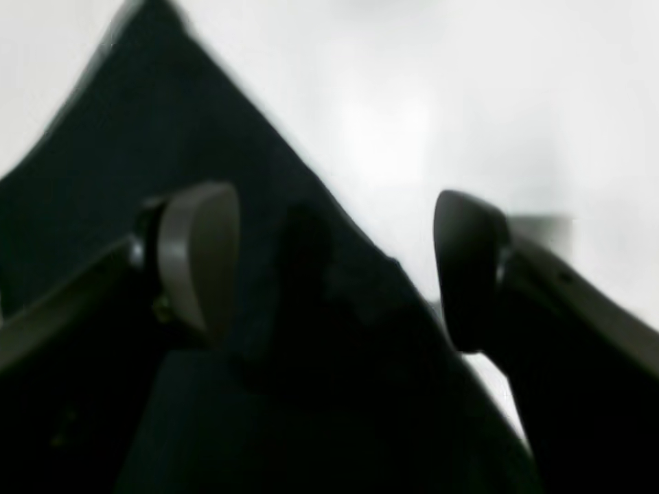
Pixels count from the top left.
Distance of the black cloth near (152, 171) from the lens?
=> It's about 205mm away.
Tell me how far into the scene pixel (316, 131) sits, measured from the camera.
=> Roughly 186mm.
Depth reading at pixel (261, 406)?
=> It's about 189mm away.
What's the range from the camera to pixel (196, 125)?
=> That's 199mm.
